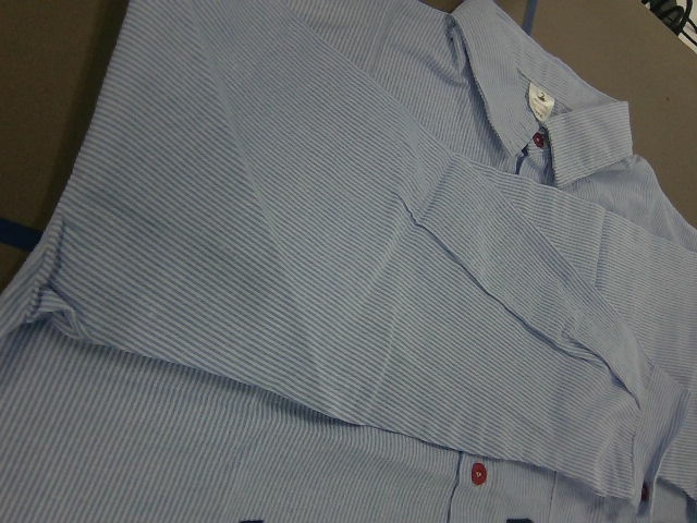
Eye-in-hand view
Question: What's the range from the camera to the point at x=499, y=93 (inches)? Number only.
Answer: 14.3

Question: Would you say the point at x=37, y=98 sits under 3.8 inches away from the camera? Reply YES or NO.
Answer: NO

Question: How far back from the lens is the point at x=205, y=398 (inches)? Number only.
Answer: 9.4

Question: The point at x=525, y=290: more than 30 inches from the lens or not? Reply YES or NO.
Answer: NO

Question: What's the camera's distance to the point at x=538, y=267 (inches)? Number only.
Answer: 14.0

